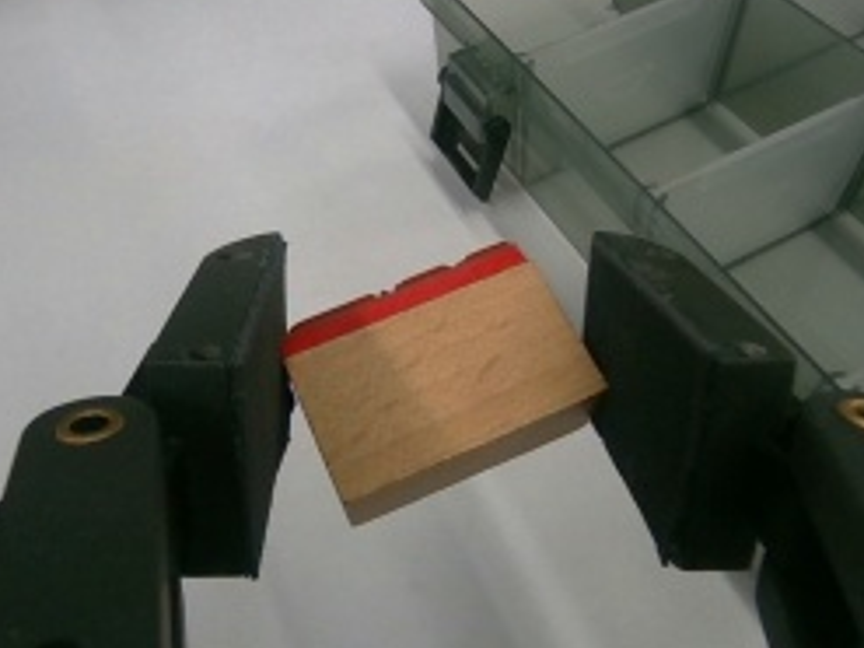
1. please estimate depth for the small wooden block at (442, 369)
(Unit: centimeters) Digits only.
8.8
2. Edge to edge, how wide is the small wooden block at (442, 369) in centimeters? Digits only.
3.2
